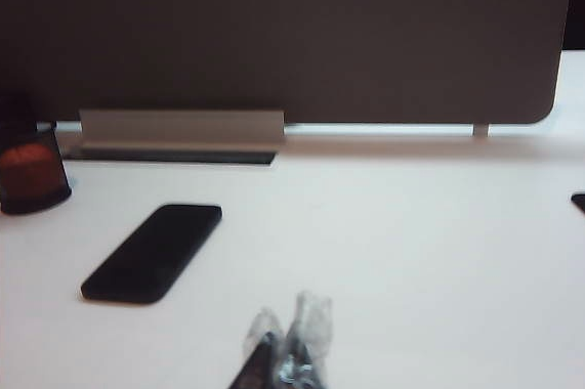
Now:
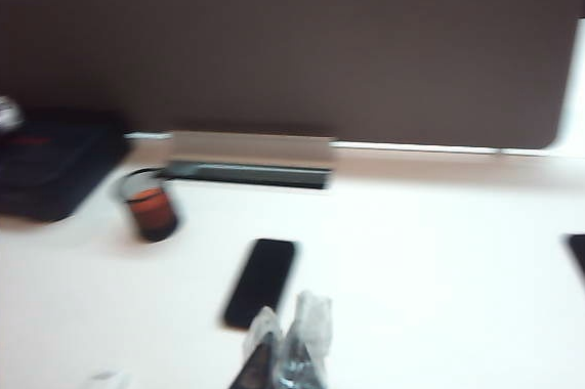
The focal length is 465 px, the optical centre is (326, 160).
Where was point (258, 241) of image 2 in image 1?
[163, 206]
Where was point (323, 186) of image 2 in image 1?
[265, 163]
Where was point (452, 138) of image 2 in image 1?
[423, 112]
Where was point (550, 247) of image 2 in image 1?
[559, 210]
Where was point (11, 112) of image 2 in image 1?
out of view
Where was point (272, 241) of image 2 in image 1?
[183, 206]
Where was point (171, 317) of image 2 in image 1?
[12, 291]
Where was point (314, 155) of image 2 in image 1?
[257, 135]
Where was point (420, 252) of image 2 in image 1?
[388, 215]
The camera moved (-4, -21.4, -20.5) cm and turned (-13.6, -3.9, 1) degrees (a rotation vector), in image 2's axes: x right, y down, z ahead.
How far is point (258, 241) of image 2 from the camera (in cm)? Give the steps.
In image 1: (163, 206)
Lens distortion: small
Without the rotation = (163, 206) rotated by (13.6, 3.9, -1) degrees = (197, 98)
Parallax in y = 98 - 241 = -143 px
Pixels from centre = 98 - 160 = -62 px
Depth = (focal length * move down - pixels from centre * move ahead) / parallax = (465 * (-21.4) - (-62) * (-20.5)) / (-143) = (-9951 - 1271) / (-143) = -11222 / (-143) = 78.5 cm
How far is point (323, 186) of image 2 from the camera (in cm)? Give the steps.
In image 1: (265, 163)
Lens distortion: small
Without the rotation = (265, 163) rotated by (13.6, 3.9, -1) degrees = (295, 52)
Parallax in y = 52 - 186 = -134 px
Pixels from centre = 52 - 160 = -108 px
Depth = (focal length * move down - pixels from centre * move ahead) / parallax = (465 * (-21.4) - (-108) * (-20.5)) / (-134) = (-9951 - 2214) / (-134) = -12165 / (-134) = 90.8 cm
